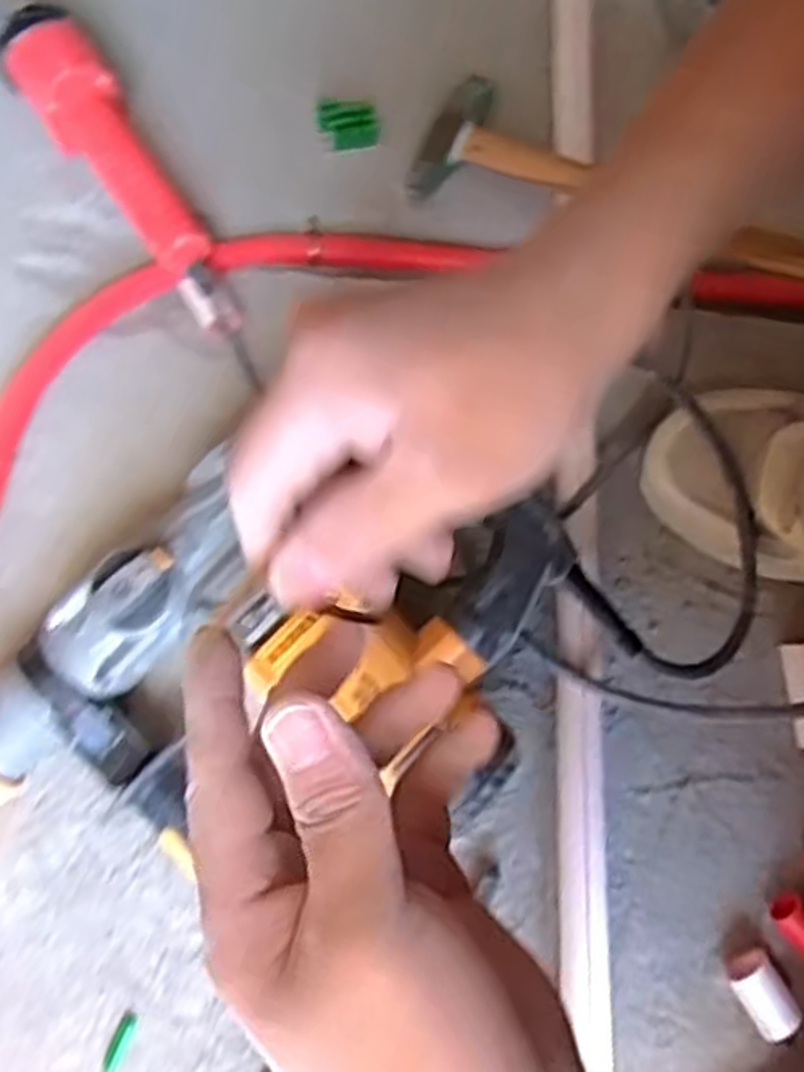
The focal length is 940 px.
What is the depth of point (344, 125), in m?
0.630
